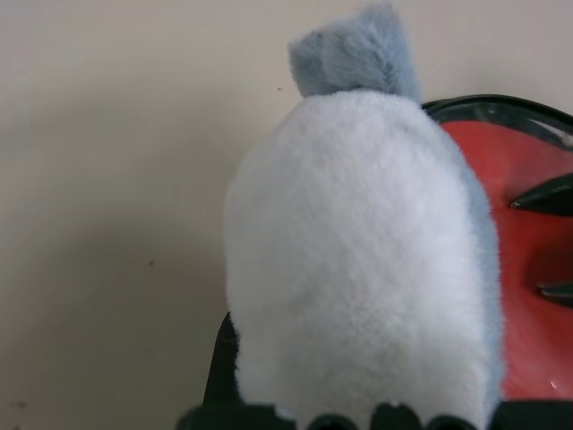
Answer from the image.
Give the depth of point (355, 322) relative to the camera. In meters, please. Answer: Roughly 0.062 meters from the viewpoint.
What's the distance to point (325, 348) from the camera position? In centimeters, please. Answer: Approximately 6.4 centimeters.
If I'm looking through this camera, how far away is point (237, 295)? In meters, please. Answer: Close to 0.083 meters.
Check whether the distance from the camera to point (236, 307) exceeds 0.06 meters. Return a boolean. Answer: True
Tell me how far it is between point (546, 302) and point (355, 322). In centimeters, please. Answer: 15.0 centimeters or so.
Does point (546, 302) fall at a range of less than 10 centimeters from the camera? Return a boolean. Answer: False
